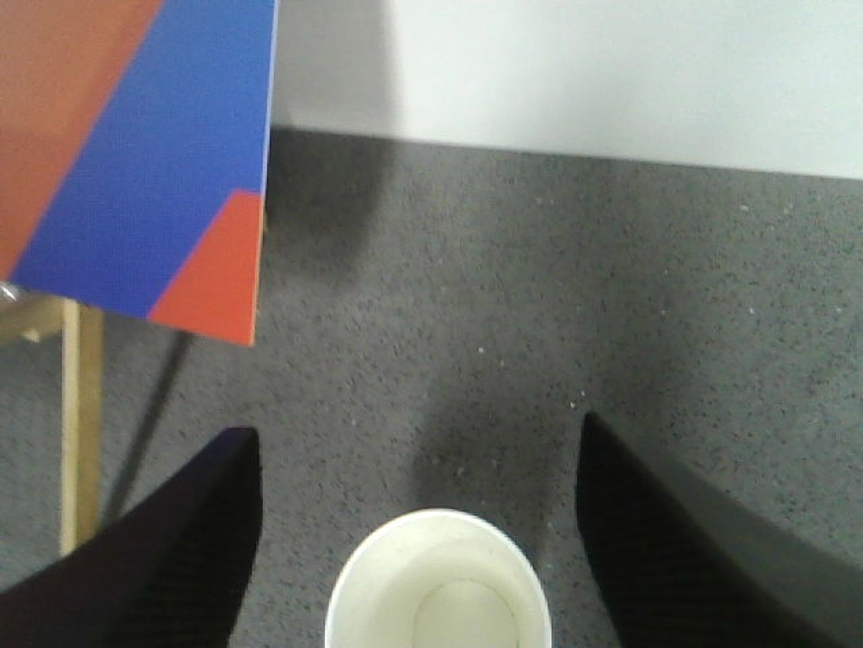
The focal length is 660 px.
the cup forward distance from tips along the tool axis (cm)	18.8
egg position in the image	Not in view
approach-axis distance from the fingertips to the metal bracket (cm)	No metal bracket in view
